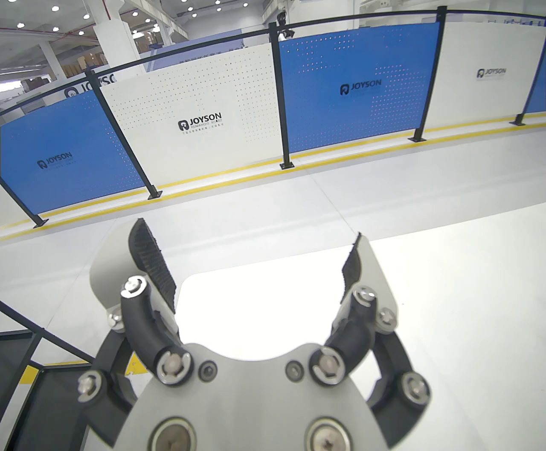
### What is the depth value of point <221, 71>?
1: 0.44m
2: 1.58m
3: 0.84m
2

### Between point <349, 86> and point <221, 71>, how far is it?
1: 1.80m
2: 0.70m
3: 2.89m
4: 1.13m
4

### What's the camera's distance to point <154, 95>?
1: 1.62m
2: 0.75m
1

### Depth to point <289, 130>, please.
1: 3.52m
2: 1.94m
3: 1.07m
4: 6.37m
2

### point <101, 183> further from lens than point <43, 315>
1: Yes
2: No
1

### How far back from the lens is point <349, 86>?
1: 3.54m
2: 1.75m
2

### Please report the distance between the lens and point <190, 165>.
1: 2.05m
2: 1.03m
1

